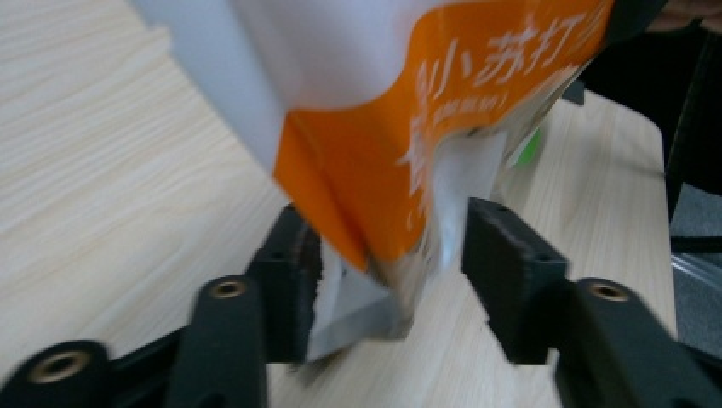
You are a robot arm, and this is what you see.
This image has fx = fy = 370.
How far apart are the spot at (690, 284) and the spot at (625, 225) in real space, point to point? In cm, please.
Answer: 124 cm
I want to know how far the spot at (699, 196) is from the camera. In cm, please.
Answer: 143 cm
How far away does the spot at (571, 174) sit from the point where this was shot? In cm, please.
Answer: 26 cm
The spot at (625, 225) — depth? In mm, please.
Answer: 237 mm
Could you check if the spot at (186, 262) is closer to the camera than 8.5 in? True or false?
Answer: true
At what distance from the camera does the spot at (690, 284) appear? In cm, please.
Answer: 112 cm
